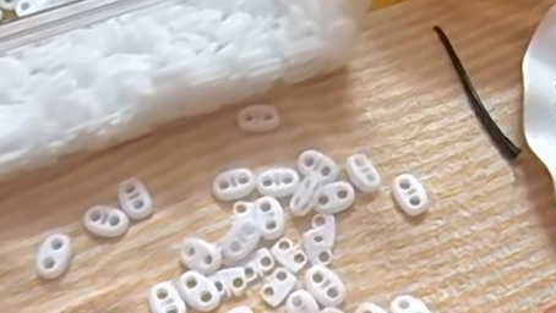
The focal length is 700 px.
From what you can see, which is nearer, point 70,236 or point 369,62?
point 70,236

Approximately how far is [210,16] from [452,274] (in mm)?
184

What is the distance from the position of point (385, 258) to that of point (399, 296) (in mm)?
22

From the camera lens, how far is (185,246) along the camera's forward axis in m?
0.350

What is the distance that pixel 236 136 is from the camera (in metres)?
0.377

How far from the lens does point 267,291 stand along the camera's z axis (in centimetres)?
34.3

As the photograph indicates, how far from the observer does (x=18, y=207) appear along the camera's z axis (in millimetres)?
369

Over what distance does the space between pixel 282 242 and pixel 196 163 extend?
6.4 centimetres

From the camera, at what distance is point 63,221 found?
366 millimetres

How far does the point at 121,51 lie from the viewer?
366mm

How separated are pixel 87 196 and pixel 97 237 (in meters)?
0.026

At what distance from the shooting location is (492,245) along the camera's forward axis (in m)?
0.349

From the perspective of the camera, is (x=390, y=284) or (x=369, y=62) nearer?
(x=390, y=284)

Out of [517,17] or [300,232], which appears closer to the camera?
[300,232]

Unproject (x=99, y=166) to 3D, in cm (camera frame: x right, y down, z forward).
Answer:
(-9.5, 0.6, 37.8)

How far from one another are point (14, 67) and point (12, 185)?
0.213 feet

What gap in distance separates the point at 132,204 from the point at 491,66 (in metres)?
0.211

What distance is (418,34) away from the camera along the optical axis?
401 mm

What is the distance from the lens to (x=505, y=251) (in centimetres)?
34.7

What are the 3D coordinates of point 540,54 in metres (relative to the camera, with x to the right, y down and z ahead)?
(0.140, -0.055, 0.366)

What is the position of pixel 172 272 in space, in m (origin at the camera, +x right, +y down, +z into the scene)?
(-0.053, 0.058, 0.353)
